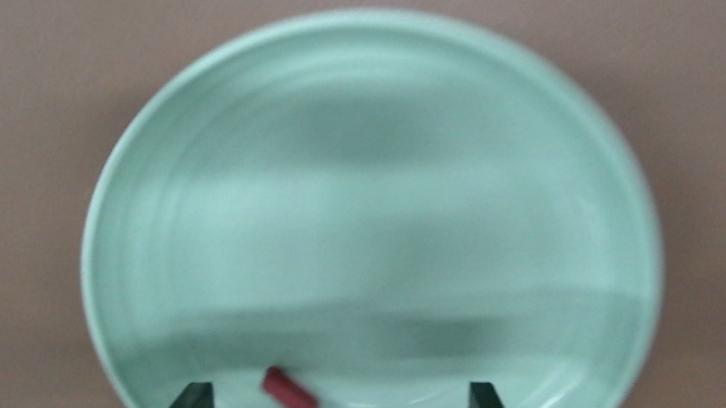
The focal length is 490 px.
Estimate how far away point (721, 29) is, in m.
0.160
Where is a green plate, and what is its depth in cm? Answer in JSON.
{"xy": [373, 202], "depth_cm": 17.6}
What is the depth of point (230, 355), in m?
0.197
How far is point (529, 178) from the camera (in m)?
0.170
